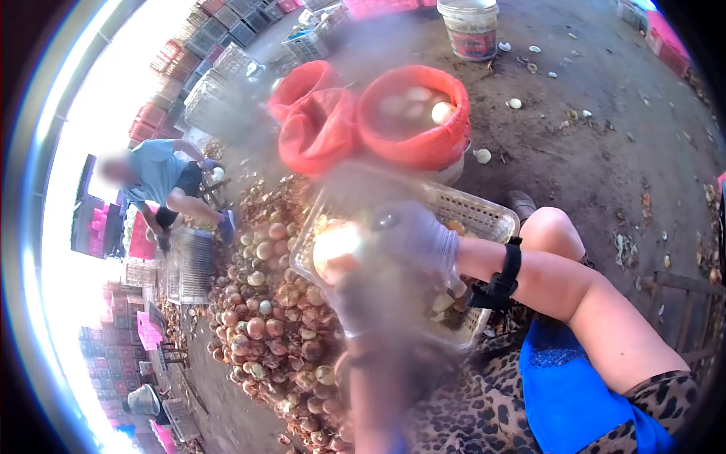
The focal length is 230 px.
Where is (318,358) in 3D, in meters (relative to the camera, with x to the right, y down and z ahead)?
(-0.262, 0.501, 0.823)

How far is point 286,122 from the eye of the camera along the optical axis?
691mm

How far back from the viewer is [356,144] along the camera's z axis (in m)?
0.59

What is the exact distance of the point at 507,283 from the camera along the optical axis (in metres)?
0.26

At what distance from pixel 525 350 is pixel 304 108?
34.58 inches

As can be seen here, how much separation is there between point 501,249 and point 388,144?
1.320 ft

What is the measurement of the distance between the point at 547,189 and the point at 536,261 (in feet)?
2.22

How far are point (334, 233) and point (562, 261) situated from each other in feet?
1.01

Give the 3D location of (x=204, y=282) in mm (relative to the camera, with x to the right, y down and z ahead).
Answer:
(-1178, 319, 1176)

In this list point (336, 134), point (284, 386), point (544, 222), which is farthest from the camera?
point (284, 386)

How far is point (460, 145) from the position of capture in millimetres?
601

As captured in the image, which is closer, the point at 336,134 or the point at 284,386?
the point at 336,134

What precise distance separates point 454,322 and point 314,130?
766 millimetres

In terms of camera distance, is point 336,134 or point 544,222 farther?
point 336,134

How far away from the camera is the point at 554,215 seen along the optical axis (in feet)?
0.97

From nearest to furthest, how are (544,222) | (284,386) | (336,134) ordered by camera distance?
(544,222) < (336,134) < (284,386)

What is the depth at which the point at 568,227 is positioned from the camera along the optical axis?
10.85 inches

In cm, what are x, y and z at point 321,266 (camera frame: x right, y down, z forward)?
(-8.3, 4.3, 30.5)

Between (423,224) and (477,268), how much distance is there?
8.5 cm

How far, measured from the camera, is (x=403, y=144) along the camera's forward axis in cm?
54.7

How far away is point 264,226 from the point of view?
96.5 cm

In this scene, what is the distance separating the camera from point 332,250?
0.30 meters
